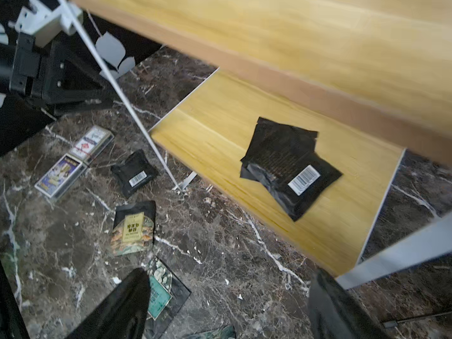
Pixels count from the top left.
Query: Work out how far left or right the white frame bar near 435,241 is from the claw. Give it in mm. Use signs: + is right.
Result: 87
